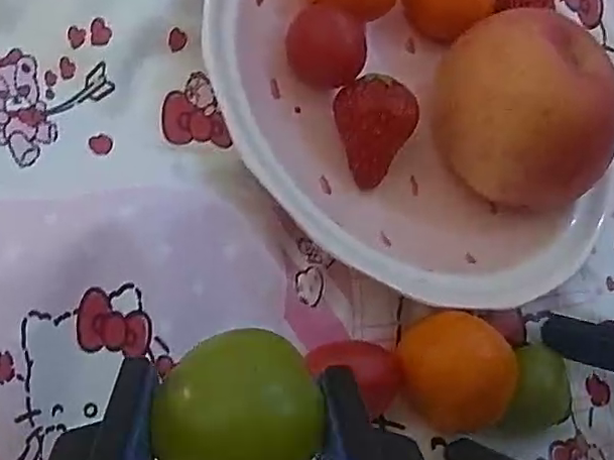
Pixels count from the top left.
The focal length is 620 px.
Making a collage where they overlap and the real depth order is kept, which of the green fruit at column 238, row 416 or the small red tomato at column 322, row 38 goes behind?
the small red tomato
From which side of the photo should a sideways-moving cover start so that the orange at column 462, row 370 stays visible longer than the small red tomato at column 322, row 38, left or right?
left
Which has less clearance from the photo's bottom edge, the orange at column 462, row 370 or the small red tomato at column 322, row 38?
the orange
A robot computes the horizontal offset from the green fruit at column 238, row 416 to the orange at column 462, row 370 in image pixels, with x increasing rightward. Is that offset positive or negative?
positive
If the camera may only move in a straight line, which of the green fruit at column 238, row 416 or the small red tomato at column 322, row 38 is the shorter trip to bump?
the green fruit
In a y-up frame laid over the photo, is the y component of the offset vector from the small red tomato at column 322, row 38 toward the green fruit at column 238, row 416 negative or positive?
negative
